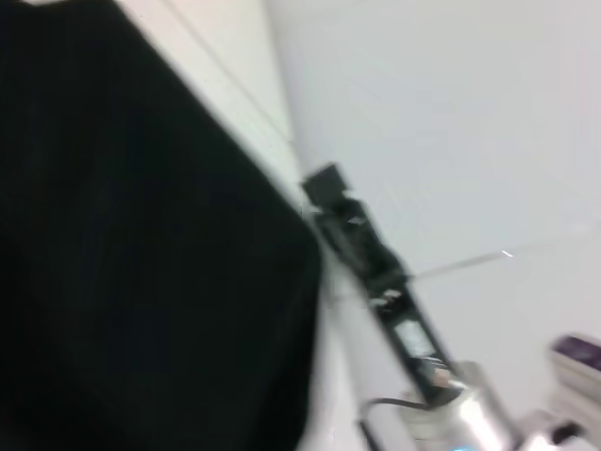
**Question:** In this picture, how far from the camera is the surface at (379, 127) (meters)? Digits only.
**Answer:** 0.762

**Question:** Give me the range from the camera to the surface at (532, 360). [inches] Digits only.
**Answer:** 27.0

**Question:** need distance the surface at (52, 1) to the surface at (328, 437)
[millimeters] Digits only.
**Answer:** 394

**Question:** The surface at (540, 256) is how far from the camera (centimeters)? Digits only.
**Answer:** 69.3

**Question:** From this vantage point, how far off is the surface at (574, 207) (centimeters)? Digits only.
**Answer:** 68.9

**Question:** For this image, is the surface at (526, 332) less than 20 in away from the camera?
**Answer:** no

